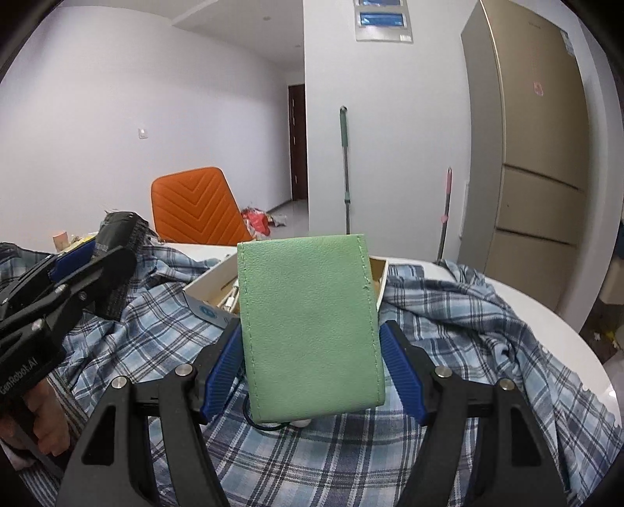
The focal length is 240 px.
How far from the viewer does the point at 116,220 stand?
4.16 inches

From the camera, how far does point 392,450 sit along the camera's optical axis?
140mm

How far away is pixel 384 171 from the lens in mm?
1231

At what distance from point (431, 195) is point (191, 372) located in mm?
1394

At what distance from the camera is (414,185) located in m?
1.205

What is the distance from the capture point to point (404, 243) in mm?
1364

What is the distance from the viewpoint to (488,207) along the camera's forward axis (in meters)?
0.800

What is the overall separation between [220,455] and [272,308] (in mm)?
149

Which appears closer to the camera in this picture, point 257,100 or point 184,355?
point 184,355

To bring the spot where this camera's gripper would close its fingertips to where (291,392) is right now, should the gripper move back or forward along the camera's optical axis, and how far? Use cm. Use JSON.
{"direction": "back", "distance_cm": 2.7}

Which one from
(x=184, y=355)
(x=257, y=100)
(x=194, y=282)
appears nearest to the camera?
(x=184, y=355)

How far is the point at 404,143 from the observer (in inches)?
44.34

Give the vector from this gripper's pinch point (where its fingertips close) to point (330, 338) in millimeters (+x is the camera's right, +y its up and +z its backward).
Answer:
(8, -1, 17)

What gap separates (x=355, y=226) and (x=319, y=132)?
0.607 meters

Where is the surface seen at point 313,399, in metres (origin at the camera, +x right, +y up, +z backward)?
(0.001, -0.066, -0.101)

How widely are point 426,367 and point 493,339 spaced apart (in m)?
0.211

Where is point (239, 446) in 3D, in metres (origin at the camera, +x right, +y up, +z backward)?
(-0.060, -0.154, -0.148)

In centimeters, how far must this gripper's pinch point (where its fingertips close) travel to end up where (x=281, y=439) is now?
11.9

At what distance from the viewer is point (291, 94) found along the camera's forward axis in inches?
134.65

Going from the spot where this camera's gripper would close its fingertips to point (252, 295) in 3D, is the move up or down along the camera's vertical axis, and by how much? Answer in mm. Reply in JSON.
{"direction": "up", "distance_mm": 19}

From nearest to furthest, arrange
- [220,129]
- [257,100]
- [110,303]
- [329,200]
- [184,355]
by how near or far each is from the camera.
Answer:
[110,303], [184,355], [329,200], [220,129], [257,100]

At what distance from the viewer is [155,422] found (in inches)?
5.87

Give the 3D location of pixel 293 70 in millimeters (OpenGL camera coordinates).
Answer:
(-299, 3300, -3197)

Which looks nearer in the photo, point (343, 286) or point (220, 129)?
point (343, 286)

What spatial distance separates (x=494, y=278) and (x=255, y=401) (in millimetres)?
1057

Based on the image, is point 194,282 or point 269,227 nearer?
point 194,282

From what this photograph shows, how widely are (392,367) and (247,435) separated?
150mm
